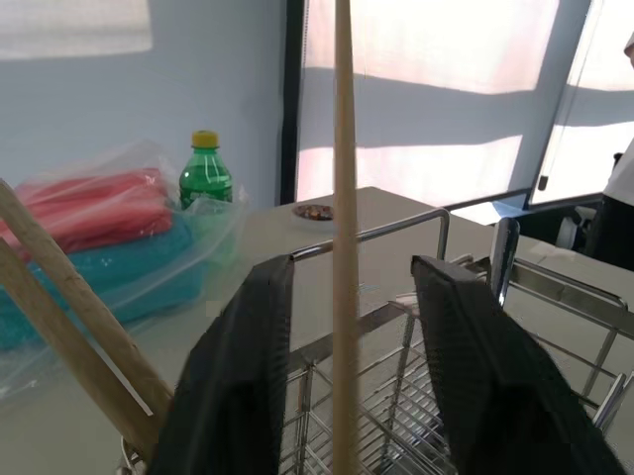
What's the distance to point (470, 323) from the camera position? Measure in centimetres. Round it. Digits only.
7
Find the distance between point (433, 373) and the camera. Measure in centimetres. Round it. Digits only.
9
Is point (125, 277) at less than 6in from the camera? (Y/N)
N
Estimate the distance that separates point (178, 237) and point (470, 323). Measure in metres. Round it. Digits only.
0.34
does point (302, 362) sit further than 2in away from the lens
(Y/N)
Y
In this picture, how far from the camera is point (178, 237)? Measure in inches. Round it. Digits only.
14
